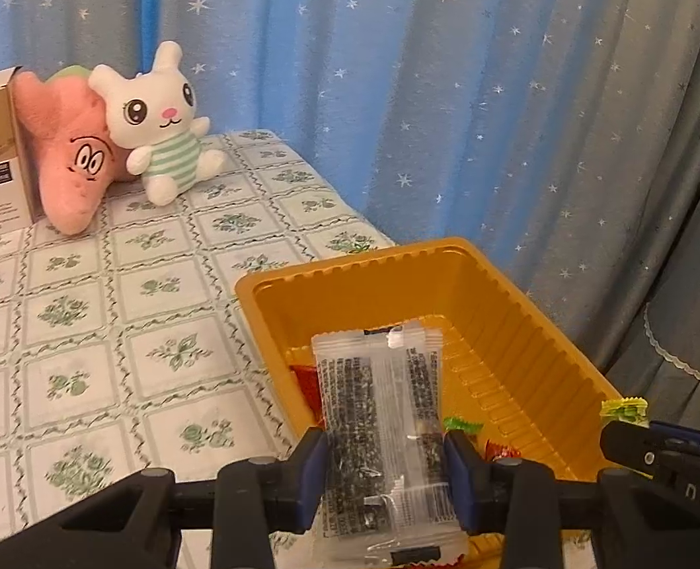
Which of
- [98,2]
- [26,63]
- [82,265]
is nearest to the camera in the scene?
[82,265]

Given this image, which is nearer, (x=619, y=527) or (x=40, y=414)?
(x=619, y=527)

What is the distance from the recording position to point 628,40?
0.822m

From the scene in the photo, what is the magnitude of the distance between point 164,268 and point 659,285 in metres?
1.180

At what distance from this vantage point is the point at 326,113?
85.8 cm

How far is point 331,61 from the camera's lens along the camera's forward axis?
79.5 cm

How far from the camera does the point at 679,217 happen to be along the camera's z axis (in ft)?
3.329

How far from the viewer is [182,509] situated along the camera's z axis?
9.0cm

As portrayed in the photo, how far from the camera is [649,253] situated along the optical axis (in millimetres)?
1099

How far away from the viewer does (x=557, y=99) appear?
92.5 cm

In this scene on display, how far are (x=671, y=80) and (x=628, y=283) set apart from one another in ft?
1.870

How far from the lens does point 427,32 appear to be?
775mm

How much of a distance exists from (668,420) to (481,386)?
1040 millimetres

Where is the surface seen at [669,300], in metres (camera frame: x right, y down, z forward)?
(0.787, 0.027, 1.039)

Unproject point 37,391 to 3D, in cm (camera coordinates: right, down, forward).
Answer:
(-25.8, 8.1, 34.0)

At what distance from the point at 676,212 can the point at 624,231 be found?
0.156 metres

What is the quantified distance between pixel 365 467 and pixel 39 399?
0.321 meters

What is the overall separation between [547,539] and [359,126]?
888 millimetres

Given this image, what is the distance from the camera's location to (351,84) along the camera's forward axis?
832 millimetres

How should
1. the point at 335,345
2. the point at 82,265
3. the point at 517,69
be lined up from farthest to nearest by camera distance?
the point at 517,69 → the point at 82,265 → the point at 335,345

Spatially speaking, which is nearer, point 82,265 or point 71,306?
point 71,306

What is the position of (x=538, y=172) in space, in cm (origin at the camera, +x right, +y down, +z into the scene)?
(42.3, -26.0, 105.0)

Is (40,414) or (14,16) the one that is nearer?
(40,414)
